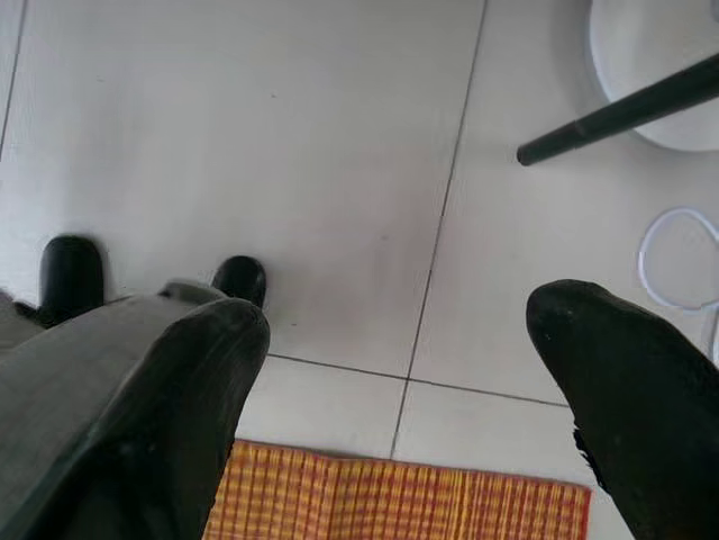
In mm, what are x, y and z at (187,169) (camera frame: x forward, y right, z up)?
(574, -215, 114)

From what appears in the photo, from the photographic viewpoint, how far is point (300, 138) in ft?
1.914

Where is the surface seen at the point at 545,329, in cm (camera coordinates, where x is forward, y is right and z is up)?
(9.5, 3.9, -1.5)

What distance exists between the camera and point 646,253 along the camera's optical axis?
2.015 ft

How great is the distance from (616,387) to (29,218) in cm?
67.0

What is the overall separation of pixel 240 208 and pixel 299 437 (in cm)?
31.0

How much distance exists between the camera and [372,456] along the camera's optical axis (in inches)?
24.11

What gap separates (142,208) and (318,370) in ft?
1.008

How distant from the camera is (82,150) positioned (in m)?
0.566

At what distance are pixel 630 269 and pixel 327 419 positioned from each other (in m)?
0.456

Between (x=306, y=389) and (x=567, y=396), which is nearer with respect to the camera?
(x=567, y=396)

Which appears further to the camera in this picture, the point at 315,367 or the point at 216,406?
the point at 315,367

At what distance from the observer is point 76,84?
0.566m

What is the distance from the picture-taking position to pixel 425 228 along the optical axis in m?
0.600

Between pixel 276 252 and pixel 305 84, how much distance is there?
21.7cm

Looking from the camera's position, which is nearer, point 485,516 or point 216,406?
point 216,406

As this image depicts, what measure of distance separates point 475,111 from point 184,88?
14.82 inches

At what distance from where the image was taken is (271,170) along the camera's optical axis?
58.2cm

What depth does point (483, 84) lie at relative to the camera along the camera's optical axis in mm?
606

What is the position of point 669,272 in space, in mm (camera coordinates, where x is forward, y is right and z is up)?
(614, 423, -18)

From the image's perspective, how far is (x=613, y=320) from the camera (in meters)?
0.078
